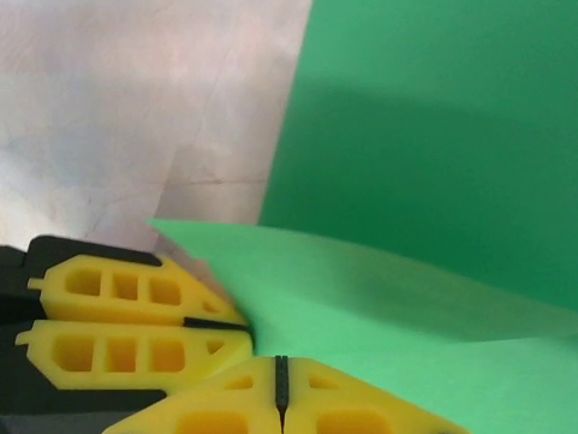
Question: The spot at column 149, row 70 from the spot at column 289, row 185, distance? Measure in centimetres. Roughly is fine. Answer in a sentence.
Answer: The spot at column 149, row 70 and the spot at column 289, row 185 are 6 centimeters apart.

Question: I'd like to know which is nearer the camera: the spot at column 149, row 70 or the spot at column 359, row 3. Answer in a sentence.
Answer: Depth-wise, of the spot at column 149, row 70 and the spot at column 359, row 3, the nearer is the spot at column 359, row 3.

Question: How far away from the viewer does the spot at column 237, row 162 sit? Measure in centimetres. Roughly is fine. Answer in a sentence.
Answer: From where the picture was taken, the spot at column 237, row 162 is about 14 centimeters away.

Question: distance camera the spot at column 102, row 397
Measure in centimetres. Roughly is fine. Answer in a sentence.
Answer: The spot at column 102, row 397 appears at a camera distance of 11 centimeters.

